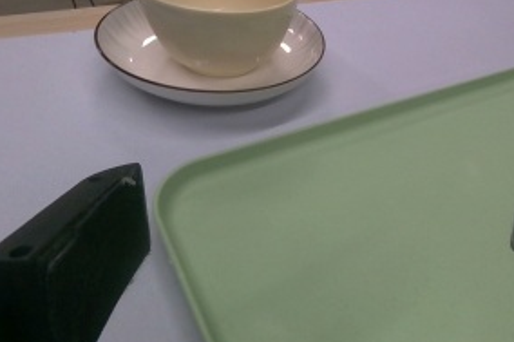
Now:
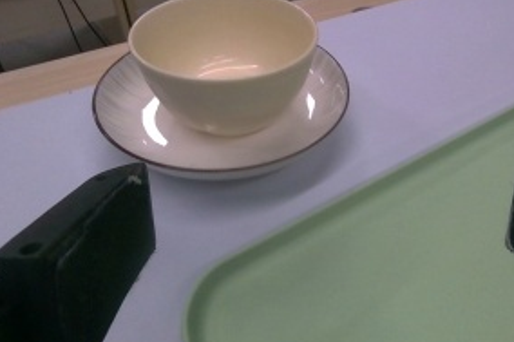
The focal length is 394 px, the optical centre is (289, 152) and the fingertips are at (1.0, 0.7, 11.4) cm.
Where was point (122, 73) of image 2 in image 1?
[123, 15]
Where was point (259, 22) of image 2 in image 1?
out of view
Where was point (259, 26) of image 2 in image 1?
out of view
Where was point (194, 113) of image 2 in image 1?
[185, 44]
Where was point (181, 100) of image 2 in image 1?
[175, 30]
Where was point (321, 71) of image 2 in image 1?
[300, 30]
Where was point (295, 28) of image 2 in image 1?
out of view
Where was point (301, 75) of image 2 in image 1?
[282, 24]
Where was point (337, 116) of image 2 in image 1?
[312, 63]
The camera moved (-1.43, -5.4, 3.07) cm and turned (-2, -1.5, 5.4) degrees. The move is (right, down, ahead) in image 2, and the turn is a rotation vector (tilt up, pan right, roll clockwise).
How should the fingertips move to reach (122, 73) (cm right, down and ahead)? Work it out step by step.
Same point in image 1: (123, 15)
Lens distortion: small
Without the rotation = (123, 15) rotated by (2, 1.5, -5.4) degrees = (120, 17)
Disparity in y = 17 - 73 = -56 px
Pixels from centre = 17 - 152 = -135 px
Depth = (focal length · move down - pixels from centre · move ahead) / disparity = (394 · (-5.4) - (-135) · 3.07) / (-56) = (-2127.6 - (-414.45)) / (-56) = -1713.15 / (-56) = 30.6 cm
Right of the camera = (x - centre x) · depth / focal length = (122 - 289) · 30.6 / 394 = -13.0 cm
Down from the camera = (y - centre y) · depth / focal length = (73 - 152) · 30.6 / 394 = -6.1 cm
From the fingertips = (right, down, depth) - fingertips = (-13.0, -6.1, 30.6) - (1.0, 0.7, 11.4) = (-14.0, -6.8, 19.2) cm
Between the fingers? no
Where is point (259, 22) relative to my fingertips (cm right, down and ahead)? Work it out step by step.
Same point in image 1: out of view, so can't triangulate
Depth by eye ≈ 30.3 cm
Right of the camera = (x - centre x) · depth / focal length = (259 - 289) · 30.3 / 394 = -2.3 cm
Down from the camera = (y - centre y) · depth / focal length = (22 - 152) · 30.3 / 394 = -10.0 cm
From the fingertips = (right, down, depth) - fingertips = (-2.3, -10.0, 30.3) - (1.0, 0.7, 11.4) = (-3.3, -10.7, 18.9) cm
Between the fingers? no
